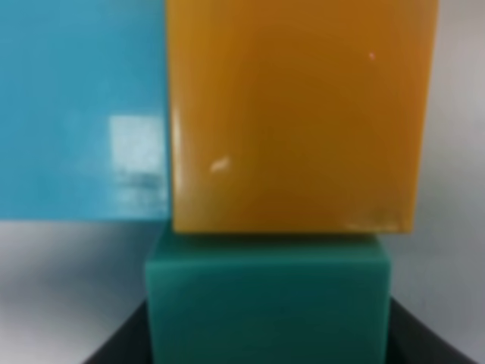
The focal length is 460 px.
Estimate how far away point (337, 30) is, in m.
0.069
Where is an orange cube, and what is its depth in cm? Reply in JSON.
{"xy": [299, 114], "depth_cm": 7.0}
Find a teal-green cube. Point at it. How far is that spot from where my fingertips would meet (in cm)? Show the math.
Where the fingertips would meet: at (253, 297), depth ~ 12.0 cm
Teal-green cube: at (269, 304), depth ~ 7.6 cm
Ahead = object depth - fingertip depth = 7.6 - 12.0 = -4.4 cm
Right of the fingertips ~ 0.2 cm
Down from the fingertips ~ -1.0 cm
Straight-line distance = sqrt(ahead**2 + right**2 + down**2) = sqrt((-4.4)**2 + 0.2**2 + (-1.0)**2) = 4.5 cm
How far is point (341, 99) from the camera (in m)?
0.071
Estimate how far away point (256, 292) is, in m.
0.076
